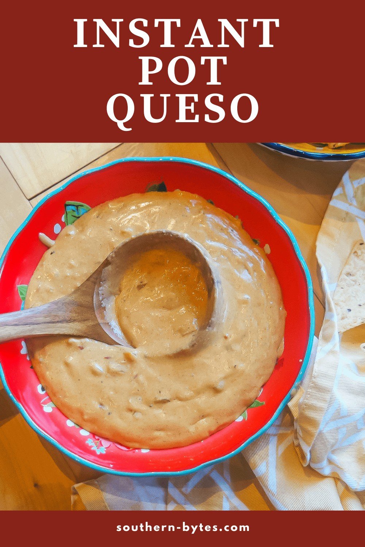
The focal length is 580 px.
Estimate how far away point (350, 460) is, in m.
0.379
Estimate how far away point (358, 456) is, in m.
0.378
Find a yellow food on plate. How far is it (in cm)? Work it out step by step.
Position in the image: (156, 319)
Endpoints: (128, 446), (193, 194)
Apparent size = √((193 − 128)² + (446 − 194)²) = 260 px
Physical size ≈ 16.0 cm
Depth = focal length × physical size ÷ apparent size = 580 × 16.0 ÷ 260 = 35.7 cm
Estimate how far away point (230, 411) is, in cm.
35.1
